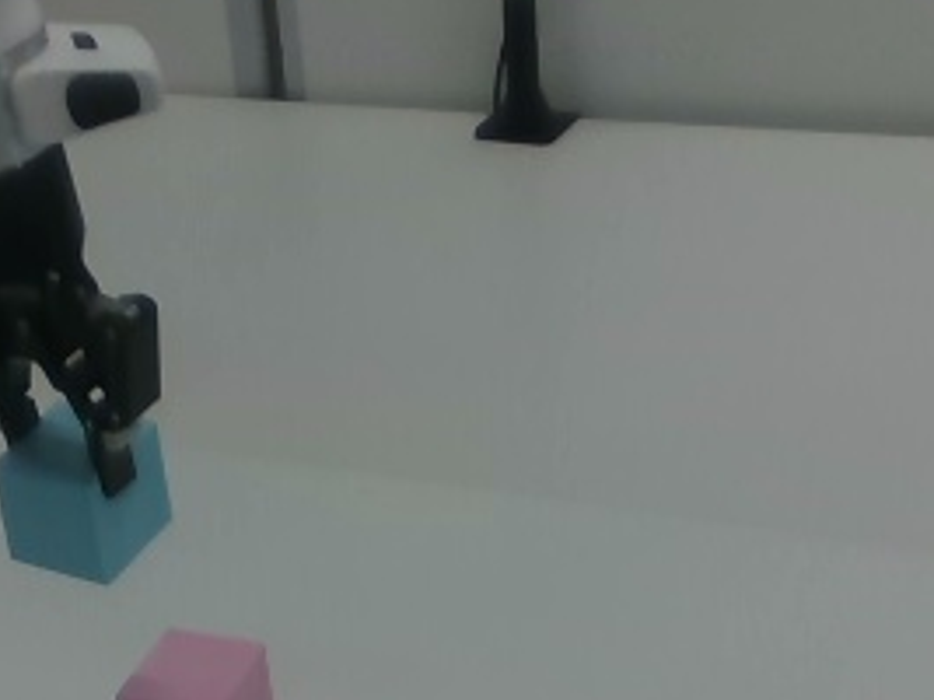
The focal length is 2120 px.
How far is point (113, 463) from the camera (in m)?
1.018
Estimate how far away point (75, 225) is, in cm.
96.4
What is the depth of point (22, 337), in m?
0.982
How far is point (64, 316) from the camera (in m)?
0.970
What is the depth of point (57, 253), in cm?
95.6
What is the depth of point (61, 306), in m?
0.968
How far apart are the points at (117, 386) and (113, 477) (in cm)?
6.2
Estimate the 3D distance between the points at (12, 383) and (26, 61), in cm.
18.6
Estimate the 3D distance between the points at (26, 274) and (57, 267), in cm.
1.6
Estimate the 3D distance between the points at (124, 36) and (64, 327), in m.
0.132
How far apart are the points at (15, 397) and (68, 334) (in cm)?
7.7
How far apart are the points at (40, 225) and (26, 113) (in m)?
0.055
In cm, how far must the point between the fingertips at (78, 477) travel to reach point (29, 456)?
2.8
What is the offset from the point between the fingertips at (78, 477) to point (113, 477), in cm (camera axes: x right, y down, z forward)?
1.9, 0.1, -2.7
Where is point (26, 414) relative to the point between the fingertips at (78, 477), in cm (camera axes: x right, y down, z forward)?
-2.6, -3.1, 0.0
